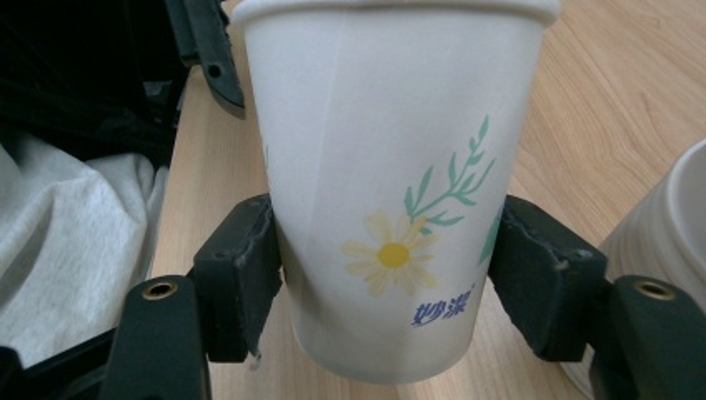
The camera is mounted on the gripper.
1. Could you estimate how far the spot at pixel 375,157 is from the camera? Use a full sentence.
Relative to the camera, the spot at pixel 375,157 sits at a depth of 6.4 cm.
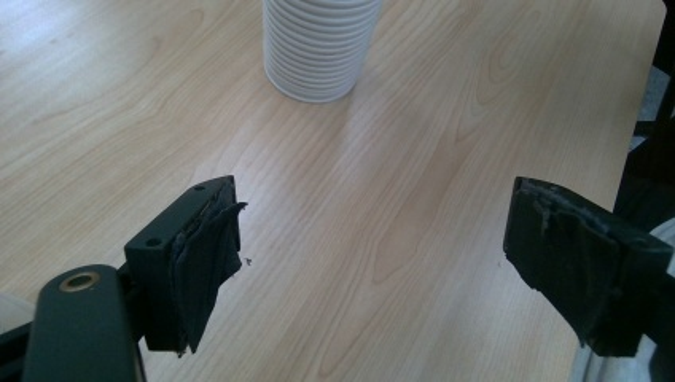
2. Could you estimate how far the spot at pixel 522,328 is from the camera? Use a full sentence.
Relative to the camera, the spot at pixel 522,328 sits at a depth of 21.0 cm.
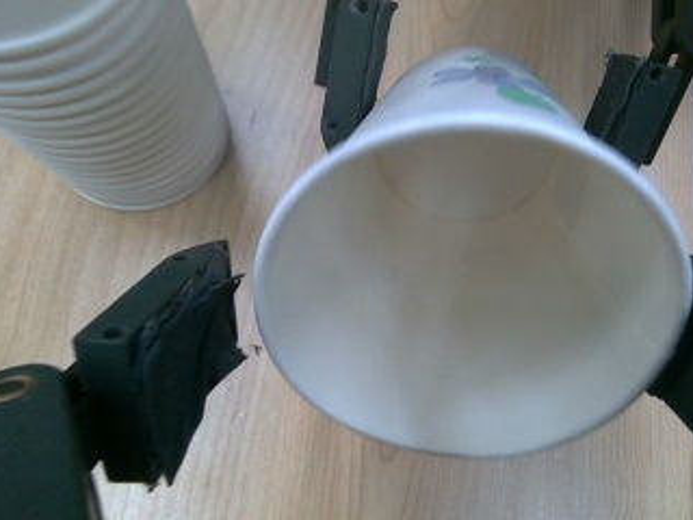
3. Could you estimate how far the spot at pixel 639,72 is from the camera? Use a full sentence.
Relative to the camera, the spot at pixel 639,72 sits at a depth of 7.9 cm.
